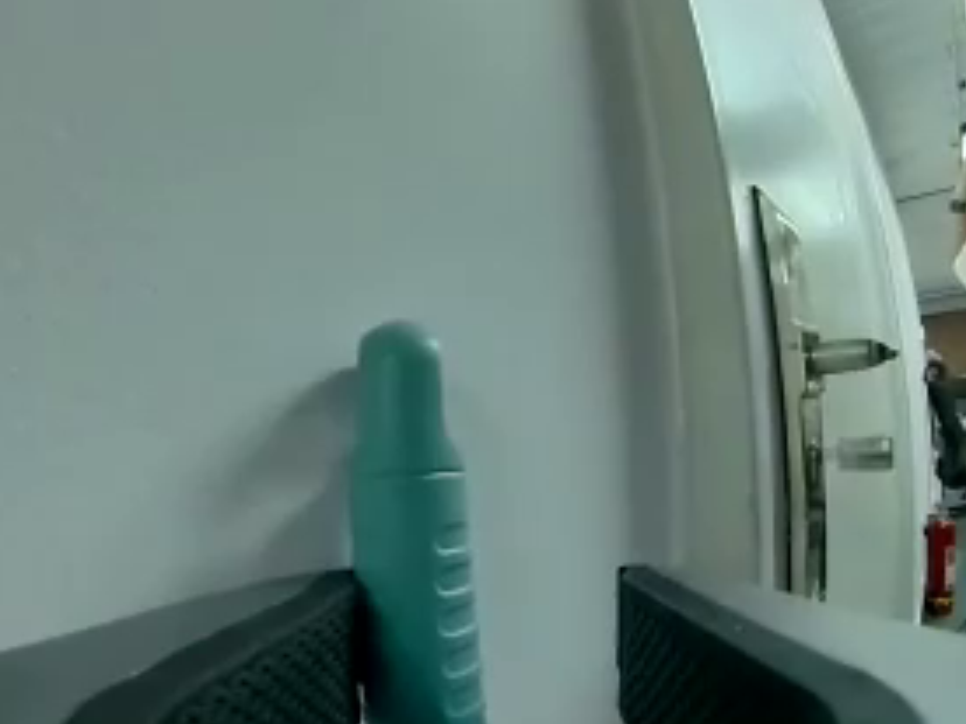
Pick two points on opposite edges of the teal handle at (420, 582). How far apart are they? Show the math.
Real size: about 1.9 cm
Endpoints: (366, 588), (471, 578)
Size in the image = sqrt((471 - 366)^2 + (588 - 578)^2) = 105 px
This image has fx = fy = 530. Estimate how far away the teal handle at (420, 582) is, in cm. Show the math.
Distance from the camera = focal length * real size / size in the image = 530 * 1.9 / 105 = 9.6 cm
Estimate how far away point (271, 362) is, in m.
0.10
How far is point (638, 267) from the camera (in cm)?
20.6
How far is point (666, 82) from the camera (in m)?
0.23
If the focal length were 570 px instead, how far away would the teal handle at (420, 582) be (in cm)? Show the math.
Distance from the camera = focal length * real size / size in the image = 570 * 1.9 / 105 = 10.3 cm
